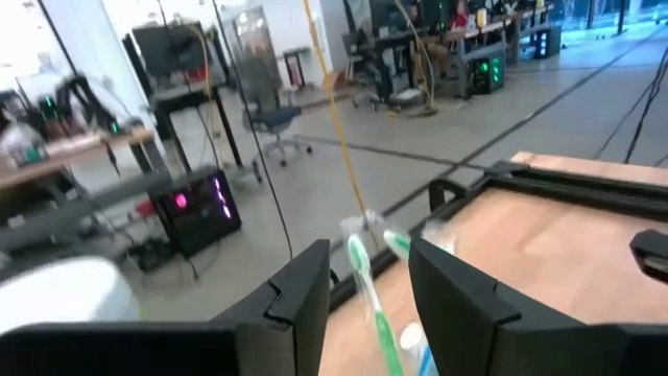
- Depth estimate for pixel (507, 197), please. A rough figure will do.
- 2 ft
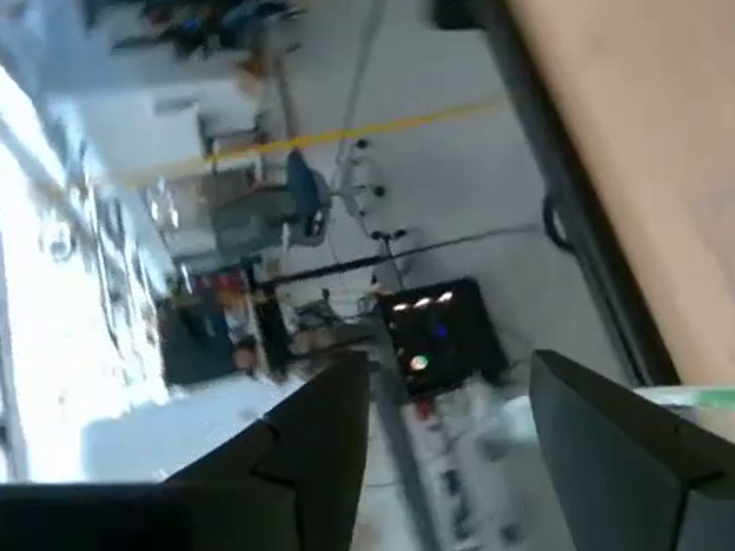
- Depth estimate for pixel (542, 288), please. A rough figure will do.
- 6 ft
